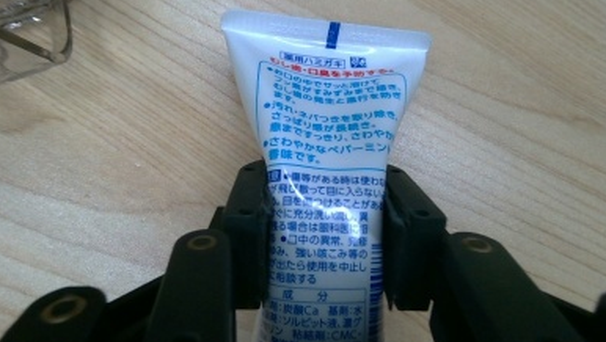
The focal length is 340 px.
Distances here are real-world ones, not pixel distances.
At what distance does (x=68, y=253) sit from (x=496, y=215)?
145mm

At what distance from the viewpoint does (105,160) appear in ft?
0.355

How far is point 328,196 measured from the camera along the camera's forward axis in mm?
84

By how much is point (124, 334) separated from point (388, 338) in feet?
0.281

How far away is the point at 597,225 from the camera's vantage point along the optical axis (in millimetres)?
127

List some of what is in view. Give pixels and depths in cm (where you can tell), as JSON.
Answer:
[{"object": "white toothpaste tube", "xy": [324, 138], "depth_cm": 8.6}, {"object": "mug", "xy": [8, 27]}]

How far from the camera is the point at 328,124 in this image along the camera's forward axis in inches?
3.43

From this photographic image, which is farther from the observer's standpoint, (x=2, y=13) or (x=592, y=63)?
(x=592, y=63)

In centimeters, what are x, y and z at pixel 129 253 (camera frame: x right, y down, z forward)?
(-5.6, 2.7, 10.7)

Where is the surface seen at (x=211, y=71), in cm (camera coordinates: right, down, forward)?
(-3.1, -3.4, 11.4)

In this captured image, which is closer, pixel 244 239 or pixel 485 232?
pixel 244 239

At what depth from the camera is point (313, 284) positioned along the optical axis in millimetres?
80

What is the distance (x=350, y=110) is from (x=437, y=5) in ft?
0.224

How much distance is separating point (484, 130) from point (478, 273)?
2.98 inches

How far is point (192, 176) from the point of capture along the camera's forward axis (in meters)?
0.111

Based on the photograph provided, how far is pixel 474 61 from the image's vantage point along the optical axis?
0.411 feet

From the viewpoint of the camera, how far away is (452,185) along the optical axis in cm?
12.1

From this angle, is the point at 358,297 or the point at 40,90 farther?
the point at 40,90
